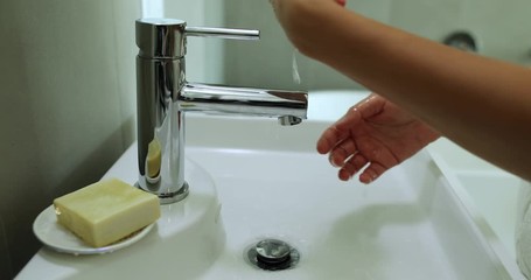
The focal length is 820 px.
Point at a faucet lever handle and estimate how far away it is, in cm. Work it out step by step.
Location: (222, 33)
Opposite edges: (184, 29), (259, 35)
Size in pixels = sqrt((259 - 184)**2 + (35 - 29)**2) = 75 px
Physical size ~ 7.3 cm
Distance = focal length * physical size / size in pixels = 820 * 7.3 / 75 = 79.8 cm
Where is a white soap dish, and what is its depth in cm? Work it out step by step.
Location: (72, 240)
Opposite edges: (33, 230), (141, 238)
Size in pixels = sqrt((141 - 33)**2 + (238 - 230)**2) = 108 px
Physical size ~ 9.6 cm
Distance = focal length * physical size / size in pixels = 820 * 9.6 / 108 = 72.9 cm
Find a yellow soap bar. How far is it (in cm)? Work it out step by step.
Location: (106, 211)
Opposite edges: (57, 215), (159, 207)
Size in pixels = sqrt((159 - 57)**2 + (215 - 207)**2) = 102 px
Physical size ~ 9.0 cm
Distance = focal length * physical size / size in pixels = 820 * 9.0 / 102 = 72.4 cm
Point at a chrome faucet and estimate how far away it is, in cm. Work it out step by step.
Location: (187, 96)
Opposite edges: (138, 184), (236, 30)
Size in pixels = sqrt((236 - 138)**2 + (184 - 30)**2) = 183 px
Physical size ~ 17.9 cm
Distance = focal length * physical size / size in pixels = 820 * 17.9 / 183 = 80.2 cm
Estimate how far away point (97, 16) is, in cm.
90.4
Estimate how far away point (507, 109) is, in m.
0.572
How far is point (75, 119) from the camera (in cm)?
86.8
